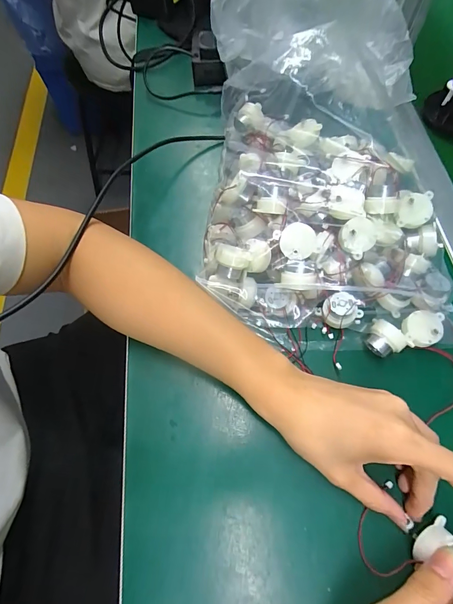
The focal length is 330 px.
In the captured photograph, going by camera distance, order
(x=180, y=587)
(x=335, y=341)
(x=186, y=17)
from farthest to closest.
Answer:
1. (x=186, y=17)
2. (x=335, y=341)
3. (x=180, y=587)

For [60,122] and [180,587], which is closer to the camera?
[180,587]

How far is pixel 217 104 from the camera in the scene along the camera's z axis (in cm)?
45.7

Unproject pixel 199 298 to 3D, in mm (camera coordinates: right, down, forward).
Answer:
(-24, -3, 299)

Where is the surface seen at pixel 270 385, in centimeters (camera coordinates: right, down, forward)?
(3.4, 6.4, 25.5)

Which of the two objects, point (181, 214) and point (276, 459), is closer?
point (276, 459)

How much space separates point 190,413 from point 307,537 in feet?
0.437

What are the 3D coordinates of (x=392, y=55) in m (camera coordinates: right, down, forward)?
(0.202, -0.301, 0.406)

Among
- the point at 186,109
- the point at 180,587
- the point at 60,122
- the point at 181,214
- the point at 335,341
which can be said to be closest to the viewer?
the point at 180,587

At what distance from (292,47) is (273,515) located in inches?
16.91

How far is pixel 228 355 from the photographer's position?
269 millimetres

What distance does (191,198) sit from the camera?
0.404m

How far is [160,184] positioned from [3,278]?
216mm

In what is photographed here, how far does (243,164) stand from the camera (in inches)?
13.74

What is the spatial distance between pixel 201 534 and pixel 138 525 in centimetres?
5.1

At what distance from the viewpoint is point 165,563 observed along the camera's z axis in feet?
0.846

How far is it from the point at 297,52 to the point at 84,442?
526 millimetres

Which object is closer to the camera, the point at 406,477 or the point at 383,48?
the point at 406,477

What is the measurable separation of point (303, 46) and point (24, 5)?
1222 millimetres

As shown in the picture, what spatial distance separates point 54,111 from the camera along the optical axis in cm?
140.6

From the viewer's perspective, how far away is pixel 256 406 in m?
0.267

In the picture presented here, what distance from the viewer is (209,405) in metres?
0.303

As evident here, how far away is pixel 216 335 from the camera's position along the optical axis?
0.279 metres
